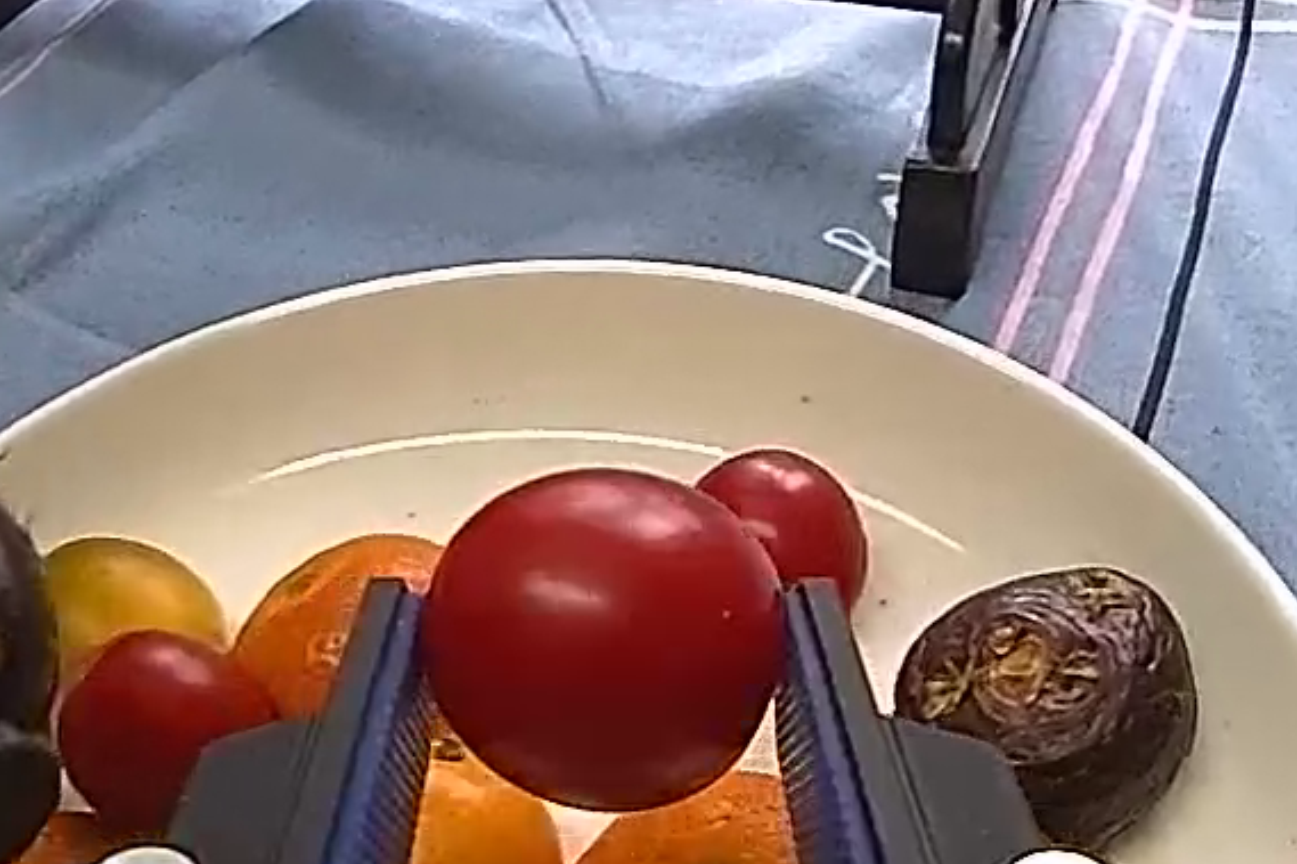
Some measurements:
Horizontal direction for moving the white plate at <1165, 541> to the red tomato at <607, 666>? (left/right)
left
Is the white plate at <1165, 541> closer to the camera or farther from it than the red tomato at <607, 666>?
farther
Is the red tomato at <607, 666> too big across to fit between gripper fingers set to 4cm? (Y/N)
N
